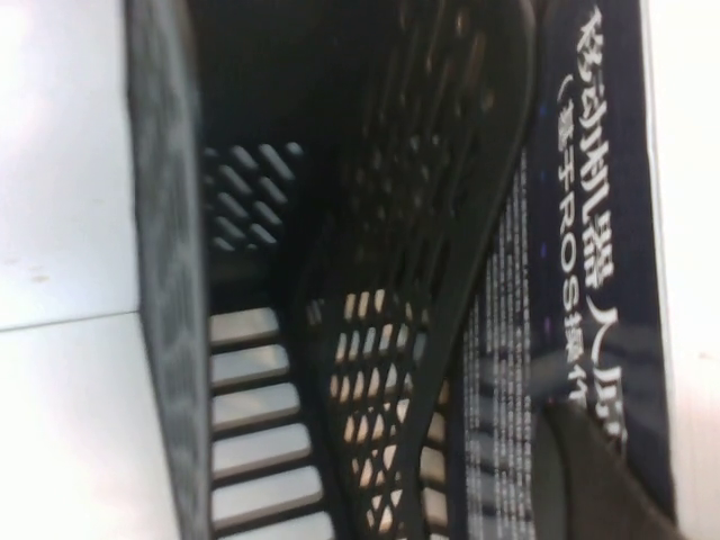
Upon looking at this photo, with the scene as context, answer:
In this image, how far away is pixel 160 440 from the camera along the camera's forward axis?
391 mm

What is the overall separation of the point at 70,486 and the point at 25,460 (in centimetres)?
2.7

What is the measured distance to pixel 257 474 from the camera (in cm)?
36.3

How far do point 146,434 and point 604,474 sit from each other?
1.138 ft

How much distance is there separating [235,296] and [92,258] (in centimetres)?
8.4

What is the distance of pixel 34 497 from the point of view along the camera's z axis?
0.357m

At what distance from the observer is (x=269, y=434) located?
1.230ft

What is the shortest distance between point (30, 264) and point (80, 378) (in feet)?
0.231

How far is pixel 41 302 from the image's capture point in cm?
39.5

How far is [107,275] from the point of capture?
0.401 metres

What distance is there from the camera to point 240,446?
1.208 feet

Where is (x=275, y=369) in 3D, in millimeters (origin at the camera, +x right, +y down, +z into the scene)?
(-47, 53, 394)

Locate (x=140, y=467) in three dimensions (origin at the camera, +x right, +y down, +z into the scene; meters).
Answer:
(-0.120, 0.105, 0.382)

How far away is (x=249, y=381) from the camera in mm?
386

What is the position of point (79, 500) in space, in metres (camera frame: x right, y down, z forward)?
(-0.147, 0.117, 0.364)

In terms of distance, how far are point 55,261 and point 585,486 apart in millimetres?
368

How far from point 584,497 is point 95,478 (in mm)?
346

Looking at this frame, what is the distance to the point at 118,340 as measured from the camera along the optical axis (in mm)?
413
